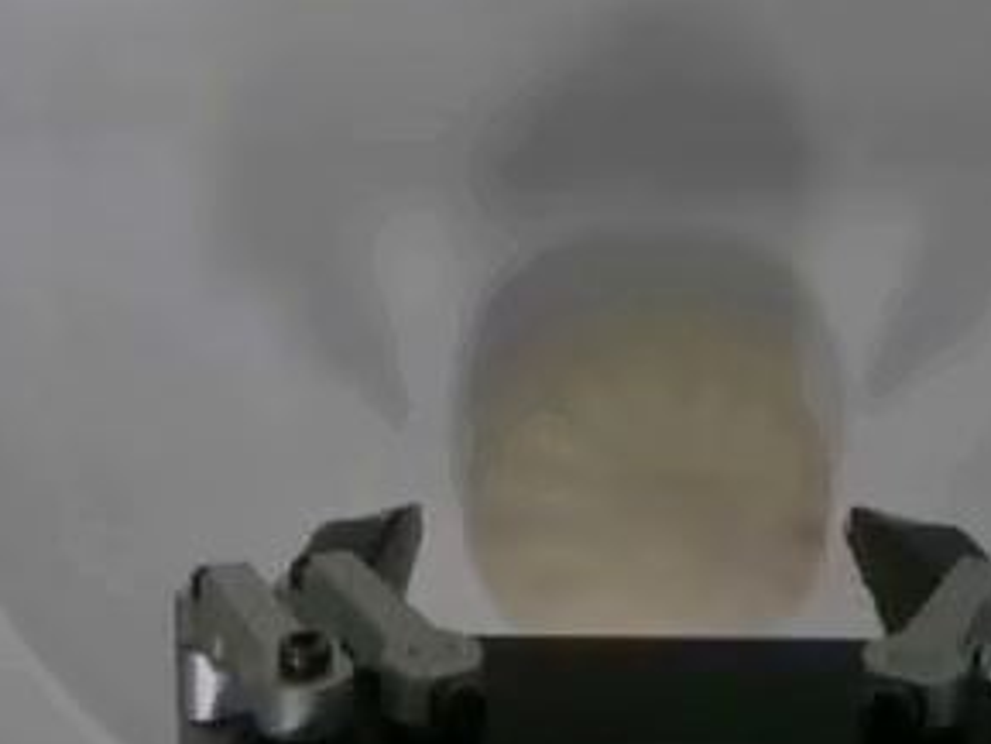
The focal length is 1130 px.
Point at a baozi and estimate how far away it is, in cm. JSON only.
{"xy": [649, 437], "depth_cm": 25.1}
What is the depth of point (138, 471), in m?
0.254
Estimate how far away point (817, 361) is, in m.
0.266
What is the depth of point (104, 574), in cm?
25.3
